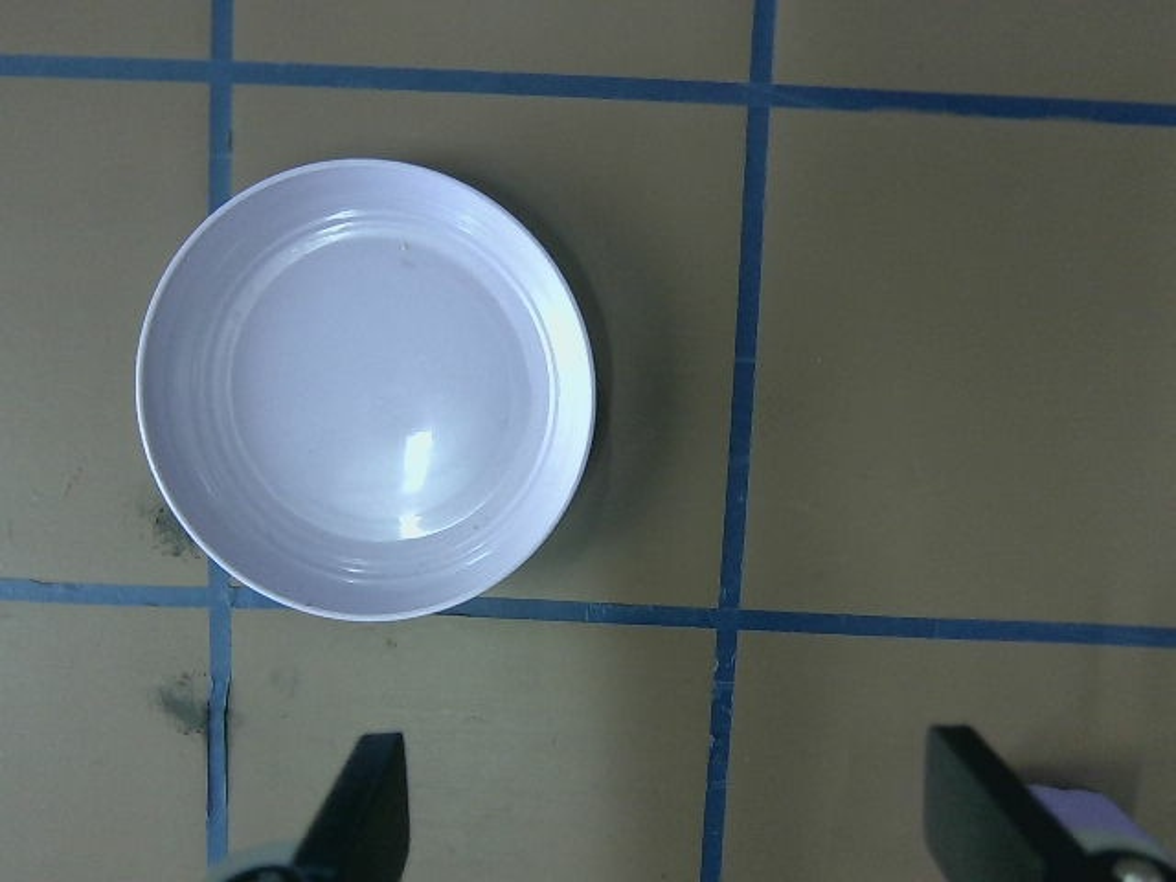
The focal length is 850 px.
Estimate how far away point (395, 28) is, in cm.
38.2
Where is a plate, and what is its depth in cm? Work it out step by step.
Position in the image: (370, 386)
Edge pixels: (136, 390), (596, 390)
Size in the image = 596 - 136 = 460 px
Real size: about 20.1 cm
Distance from the camera = focal length * real size / size in the image = 850 * 20.1 / 460 = 37.1 cm
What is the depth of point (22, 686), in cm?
41.1
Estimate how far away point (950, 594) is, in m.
0.403
